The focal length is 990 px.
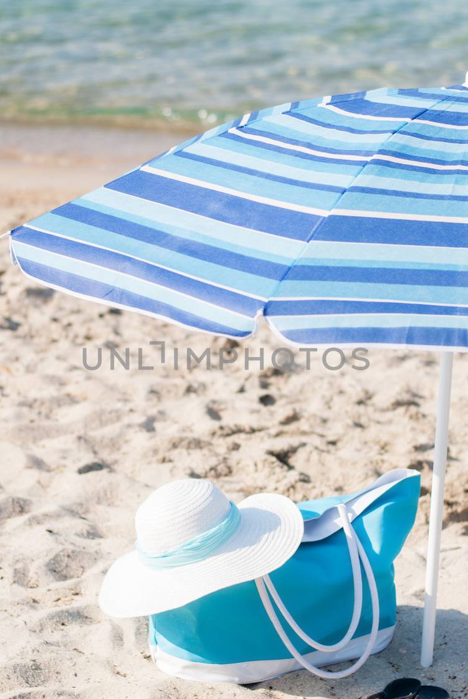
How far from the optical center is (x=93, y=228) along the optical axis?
2.55 metres

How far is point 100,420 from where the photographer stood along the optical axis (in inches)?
169

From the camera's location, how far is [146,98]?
9546mm

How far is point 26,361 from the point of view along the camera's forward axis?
15.6ft

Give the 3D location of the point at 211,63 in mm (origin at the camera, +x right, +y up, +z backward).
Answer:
(-232, 2955, -10251)

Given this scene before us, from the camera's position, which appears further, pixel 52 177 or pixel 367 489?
pixel 52 177

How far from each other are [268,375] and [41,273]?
239cm

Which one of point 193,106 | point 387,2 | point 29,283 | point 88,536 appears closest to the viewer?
point 88,536

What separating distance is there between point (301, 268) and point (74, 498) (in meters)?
1.93

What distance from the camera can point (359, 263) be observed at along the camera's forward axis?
2.16 metres

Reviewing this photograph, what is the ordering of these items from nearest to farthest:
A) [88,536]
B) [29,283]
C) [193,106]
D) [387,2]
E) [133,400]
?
1. [88,536]
2. [133,400]
3. [29,283]
4. [193,106]
5. [387,2]

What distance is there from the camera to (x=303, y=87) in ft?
31.5

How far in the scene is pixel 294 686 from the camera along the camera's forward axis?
2.83 m

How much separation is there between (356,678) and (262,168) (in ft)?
4.86

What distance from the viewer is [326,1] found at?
12.1 m

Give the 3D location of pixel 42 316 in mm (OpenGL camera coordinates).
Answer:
(-1011, 172, -5205)

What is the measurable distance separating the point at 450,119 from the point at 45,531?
6.57 ft

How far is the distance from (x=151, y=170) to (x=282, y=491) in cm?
157

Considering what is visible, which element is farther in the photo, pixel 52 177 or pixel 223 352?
pixel 52 177

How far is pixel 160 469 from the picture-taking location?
3988 millimetres

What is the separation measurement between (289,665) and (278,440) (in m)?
1.40

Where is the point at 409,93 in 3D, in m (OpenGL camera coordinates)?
(0.49, 0.72, -2.78)

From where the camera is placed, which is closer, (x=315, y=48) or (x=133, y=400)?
(x=133, y=400)
